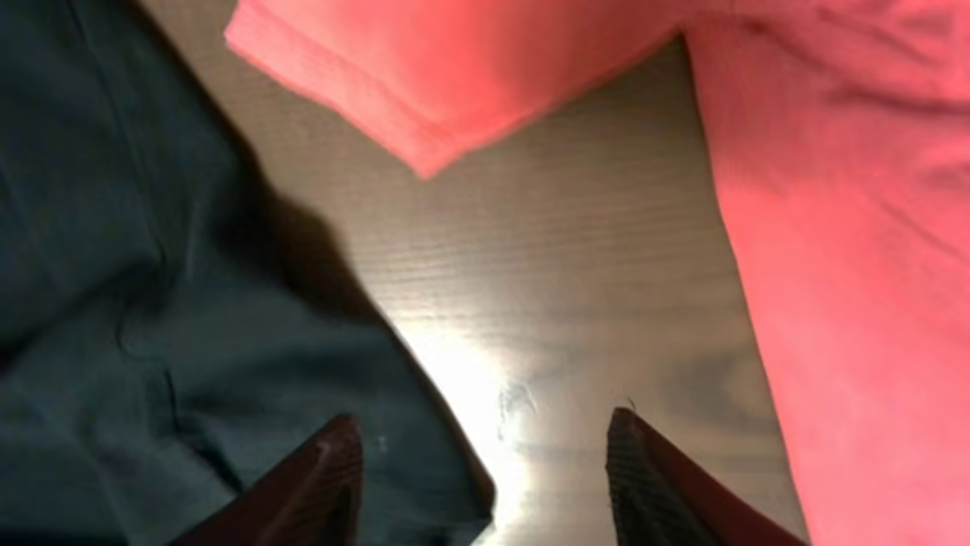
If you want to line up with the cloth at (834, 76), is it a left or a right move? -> That's right.
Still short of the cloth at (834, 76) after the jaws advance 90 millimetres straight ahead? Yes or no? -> Yes
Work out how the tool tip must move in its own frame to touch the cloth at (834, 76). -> Shift 136 millimetres right, 61 millimetres up and 131 millimetres forward.
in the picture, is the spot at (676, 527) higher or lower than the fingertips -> In the picture, the spot at (676, 527) appears lower than the fingertips.
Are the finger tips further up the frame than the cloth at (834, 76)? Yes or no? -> No.
